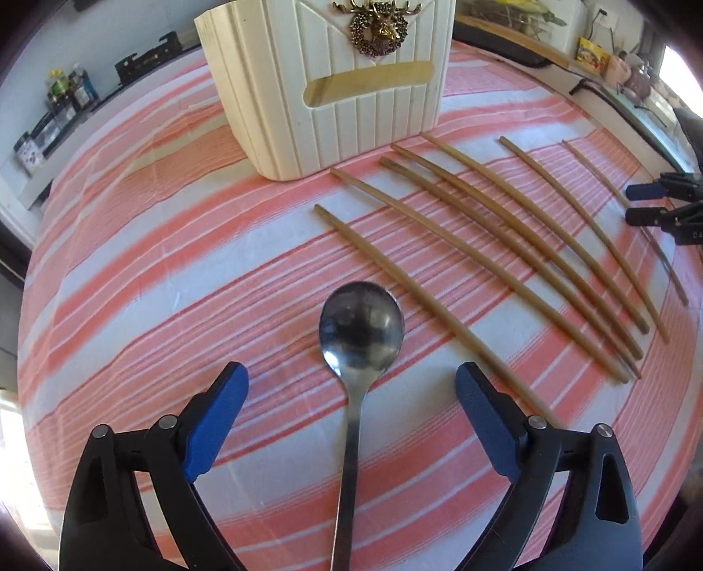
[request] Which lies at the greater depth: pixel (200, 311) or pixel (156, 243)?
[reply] Pixel (156, 243)
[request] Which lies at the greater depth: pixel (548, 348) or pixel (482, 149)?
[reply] Pixel (482, 149)
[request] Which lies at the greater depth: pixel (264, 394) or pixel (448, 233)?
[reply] Pixel (448, 233)
